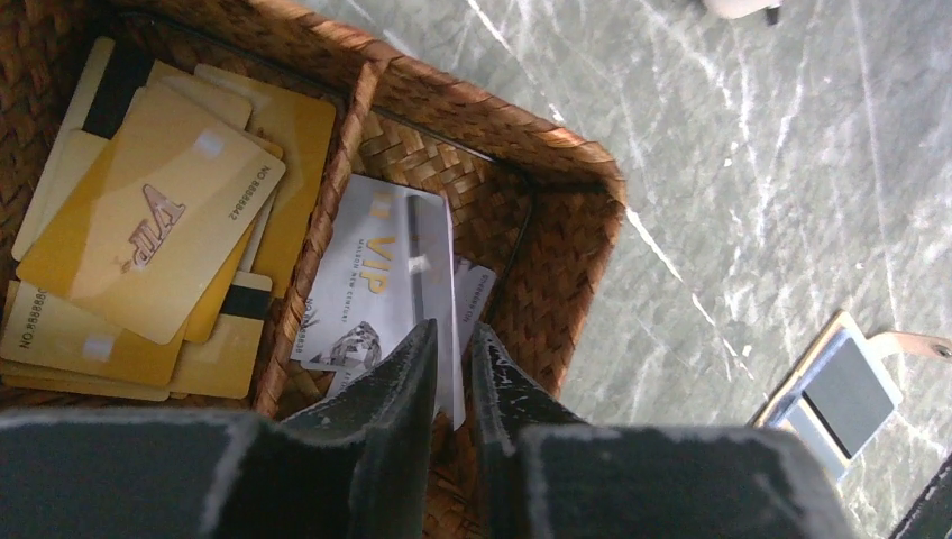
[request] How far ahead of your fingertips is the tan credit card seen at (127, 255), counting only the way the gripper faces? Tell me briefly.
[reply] Approximately 3.7 cm.
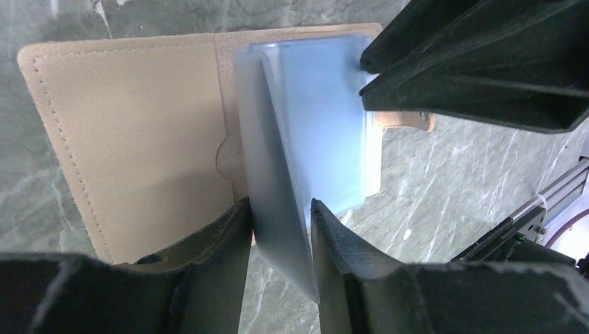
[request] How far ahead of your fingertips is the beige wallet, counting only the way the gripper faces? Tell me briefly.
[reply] Approximately 1.2 cm.
